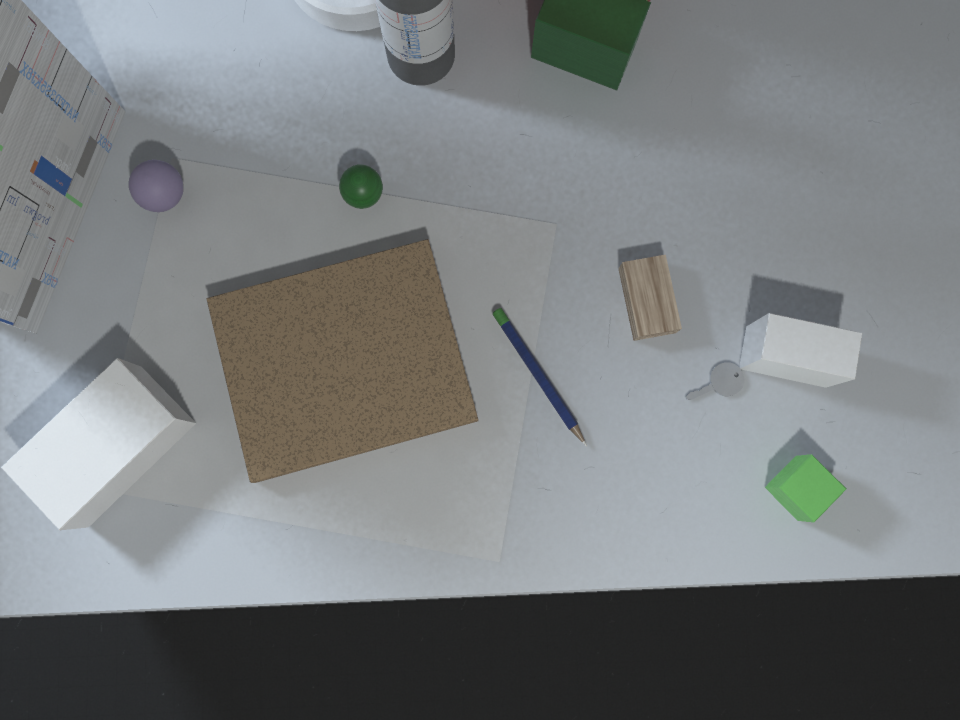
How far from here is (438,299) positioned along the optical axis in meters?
0.709

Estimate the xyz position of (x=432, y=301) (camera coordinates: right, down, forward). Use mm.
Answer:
(-39, -48, 709)

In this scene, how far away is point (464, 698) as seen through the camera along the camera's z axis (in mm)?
1544

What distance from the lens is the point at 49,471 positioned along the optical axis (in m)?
0.659

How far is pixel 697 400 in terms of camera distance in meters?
0.721

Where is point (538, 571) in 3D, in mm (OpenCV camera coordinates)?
(47, 170, 700)

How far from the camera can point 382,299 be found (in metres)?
0.709

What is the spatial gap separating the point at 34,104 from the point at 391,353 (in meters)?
0.317

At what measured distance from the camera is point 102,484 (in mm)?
657

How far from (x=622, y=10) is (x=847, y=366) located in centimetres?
33.3

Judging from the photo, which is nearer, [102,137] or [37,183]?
[37,183]

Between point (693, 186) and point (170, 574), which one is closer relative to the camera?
point (170, 574)

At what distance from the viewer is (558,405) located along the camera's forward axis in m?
0.710

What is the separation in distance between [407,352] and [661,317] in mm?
208

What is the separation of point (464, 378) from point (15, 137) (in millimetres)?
371

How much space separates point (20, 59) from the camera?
0.599 metres

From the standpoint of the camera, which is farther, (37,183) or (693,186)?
(693,186)

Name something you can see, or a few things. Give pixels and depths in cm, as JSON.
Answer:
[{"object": "ball", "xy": [360, 186], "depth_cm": 70.8}]
